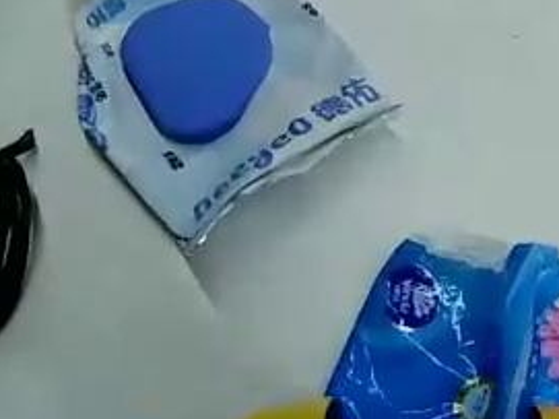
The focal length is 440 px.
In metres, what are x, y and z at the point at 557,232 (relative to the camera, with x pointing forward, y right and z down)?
(0.144, 0.106, 0.009)

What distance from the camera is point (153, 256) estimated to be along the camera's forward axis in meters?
0.181

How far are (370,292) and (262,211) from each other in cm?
5.9

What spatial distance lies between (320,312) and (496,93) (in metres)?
0.127

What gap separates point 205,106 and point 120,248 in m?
0.073

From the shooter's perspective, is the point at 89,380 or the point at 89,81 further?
the point at 89,81

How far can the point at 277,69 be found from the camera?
0.649ft

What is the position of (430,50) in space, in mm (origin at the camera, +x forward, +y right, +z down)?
(198, 71, -80)

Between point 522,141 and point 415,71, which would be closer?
point 522,141

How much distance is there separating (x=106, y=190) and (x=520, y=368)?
0.189 metres

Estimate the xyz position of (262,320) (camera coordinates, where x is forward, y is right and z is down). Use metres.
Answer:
(0.158, -0.007, 0.040)

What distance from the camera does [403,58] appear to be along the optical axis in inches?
7.82

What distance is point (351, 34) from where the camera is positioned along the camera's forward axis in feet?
0.701

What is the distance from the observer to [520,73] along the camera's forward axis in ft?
0.593

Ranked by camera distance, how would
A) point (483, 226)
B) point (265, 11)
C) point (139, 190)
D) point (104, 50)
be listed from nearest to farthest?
1. point (483, 226)
2. point (139, 190)
3. point (265, 11)
4. point (104, 50)

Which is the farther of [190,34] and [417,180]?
[190,34]

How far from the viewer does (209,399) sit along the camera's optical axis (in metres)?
0.150

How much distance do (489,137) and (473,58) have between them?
0.049 meters

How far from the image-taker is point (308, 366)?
0.481 ft

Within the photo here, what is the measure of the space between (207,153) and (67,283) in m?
0.090

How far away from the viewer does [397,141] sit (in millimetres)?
178

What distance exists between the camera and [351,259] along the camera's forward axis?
0.524ft

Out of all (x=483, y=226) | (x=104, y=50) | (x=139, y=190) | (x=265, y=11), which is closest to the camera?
(x=483, y=226)
